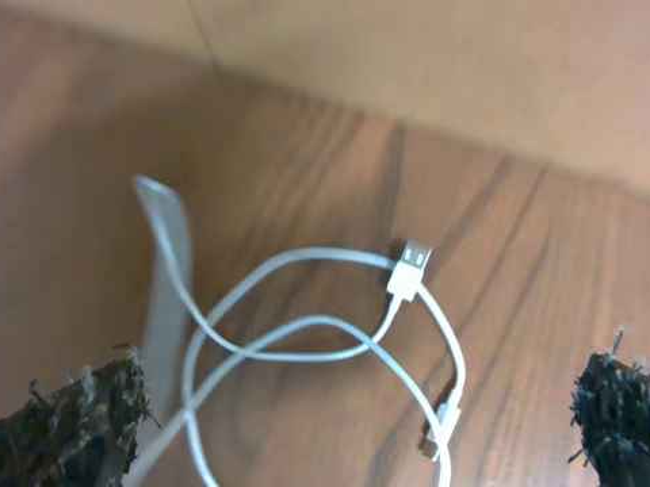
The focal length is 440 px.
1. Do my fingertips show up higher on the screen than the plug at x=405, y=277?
No.
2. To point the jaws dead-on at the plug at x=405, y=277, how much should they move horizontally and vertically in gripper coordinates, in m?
Shift 0.026 m right and 0.030 m down.
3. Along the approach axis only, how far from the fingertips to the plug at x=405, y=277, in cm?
Close to 10.9 cm.
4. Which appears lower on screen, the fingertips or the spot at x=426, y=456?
In the shot, the spot at x=426, y=456 appears lower than the fingertips.
